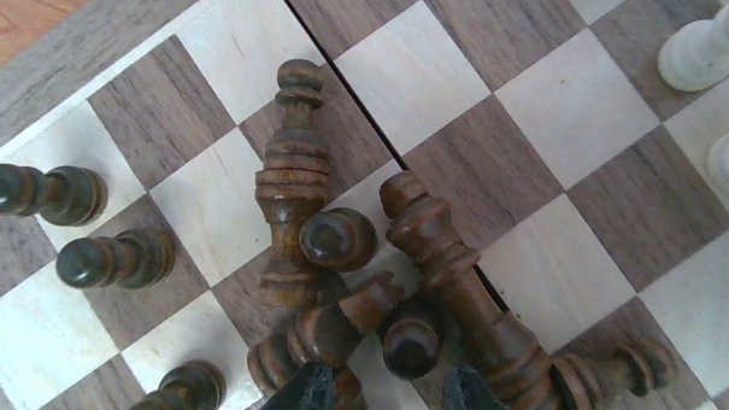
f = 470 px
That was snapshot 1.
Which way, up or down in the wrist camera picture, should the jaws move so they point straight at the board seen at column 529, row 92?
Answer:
That's a move up.
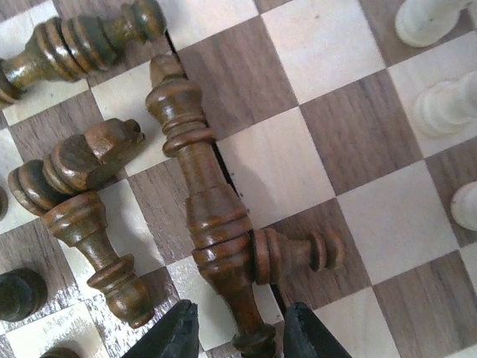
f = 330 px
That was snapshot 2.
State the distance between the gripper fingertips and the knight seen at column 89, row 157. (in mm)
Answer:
Looks like 62 millimetres.
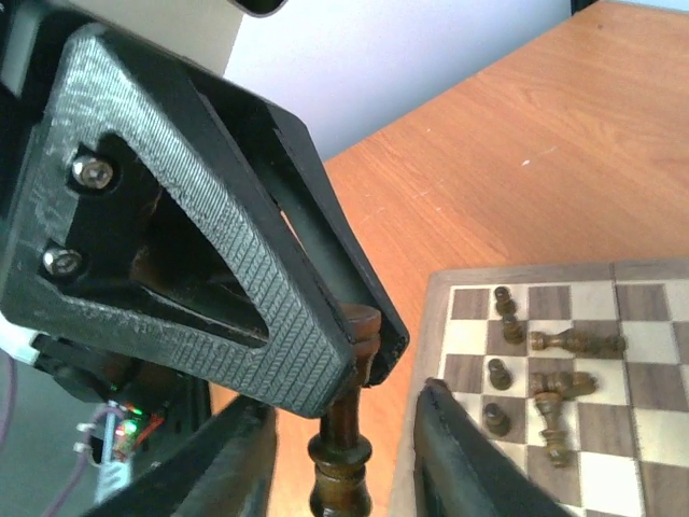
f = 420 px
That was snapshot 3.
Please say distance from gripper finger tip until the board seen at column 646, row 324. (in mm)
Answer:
Something like 275 millimetres.
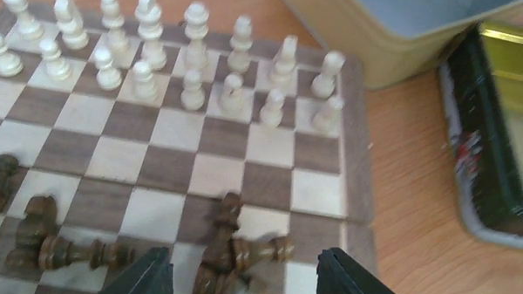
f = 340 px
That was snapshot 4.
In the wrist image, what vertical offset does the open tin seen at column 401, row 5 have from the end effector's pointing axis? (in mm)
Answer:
Shift 56 millimetres up to line up.
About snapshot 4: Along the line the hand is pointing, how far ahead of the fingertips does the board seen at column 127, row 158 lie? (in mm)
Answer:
Looks like 112 millimetres.
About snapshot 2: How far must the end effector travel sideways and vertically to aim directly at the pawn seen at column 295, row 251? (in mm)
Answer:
Shift it 14 millimetres to the right and 18 millimetres up.
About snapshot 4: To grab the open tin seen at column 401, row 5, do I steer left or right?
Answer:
Pretty sure it's right.
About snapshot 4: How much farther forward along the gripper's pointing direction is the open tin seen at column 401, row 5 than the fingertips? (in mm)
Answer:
The open tin seen at column 401, row 5: 327 millimetres.
